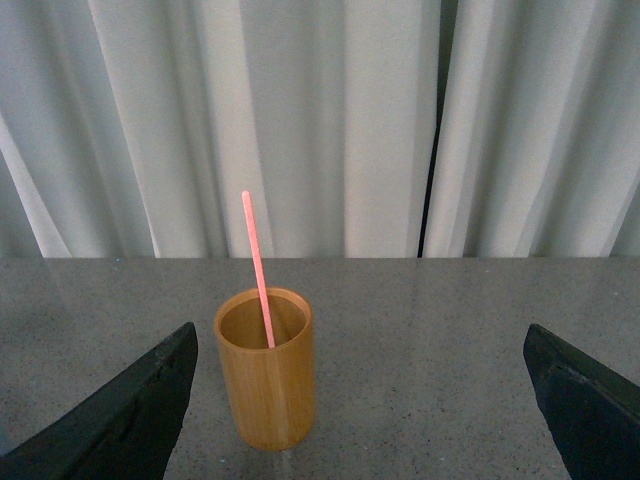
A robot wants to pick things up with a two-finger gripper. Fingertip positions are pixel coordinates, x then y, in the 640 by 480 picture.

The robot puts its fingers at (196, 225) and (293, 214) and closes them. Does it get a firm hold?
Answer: No

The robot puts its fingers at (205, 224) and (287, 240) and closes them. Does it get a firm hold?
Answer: No

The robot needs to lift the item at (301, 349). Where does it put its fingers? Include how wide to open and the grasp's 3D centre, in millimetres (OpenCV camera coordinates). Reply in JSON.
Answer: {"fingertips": [[212, 348], [317, 327]], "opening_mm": 90, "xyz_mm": [-46, 80, 341]}

